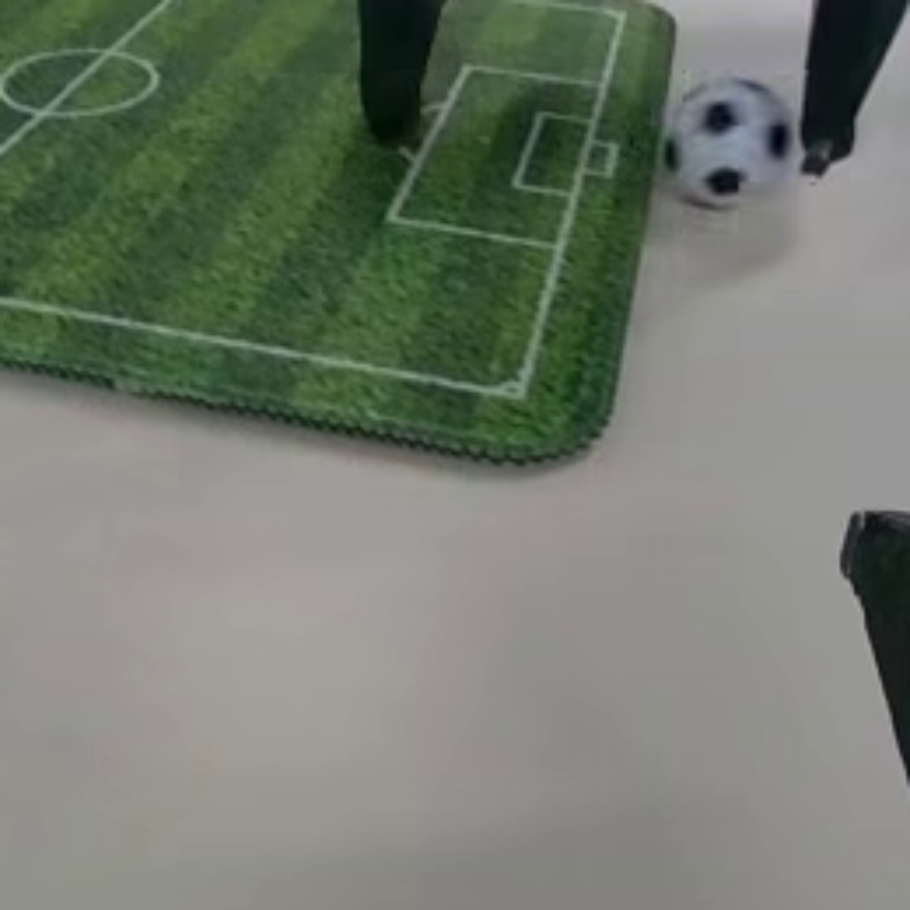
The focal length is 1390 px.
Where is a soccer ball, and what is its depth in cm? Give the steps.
Position in the image: (729, 145)
Edge pixels: (666, 143), (792, 143)
Size in the image = 792 - 666 = 126 px
True size ≈ 2.2 cm
Depth = focal length · true size / size in the image = 1390 · 2.2 / 126 = 24.3 cm
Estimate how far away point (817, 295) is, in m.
0.234
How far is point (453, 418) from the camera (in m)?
0.196
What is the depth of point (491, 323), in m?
0.215
